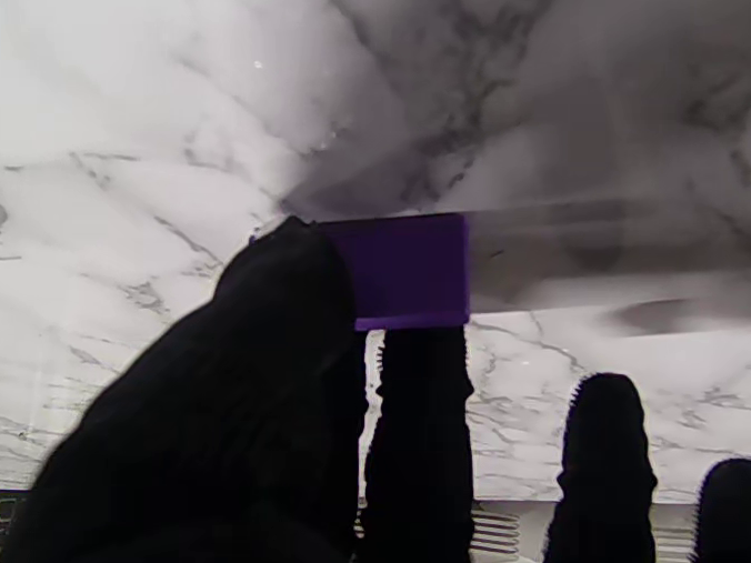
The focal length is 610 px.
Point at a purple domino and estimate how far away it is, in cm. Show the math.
Position in the image: (408, 270)
Edge pixels: (392, 218), (399, 329)
Apparent size = √((399 - 392)² + (329 - 218)²) = 111 px
True size ≈ 2.1 cm
Distance from the camera = focal length × true size / apparent size = 610 × 2.1 / 111 = 11.5 cm
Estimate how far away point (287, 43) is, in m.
0.078
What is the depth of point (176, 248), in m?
0.130
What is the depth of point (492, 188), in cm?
10.5
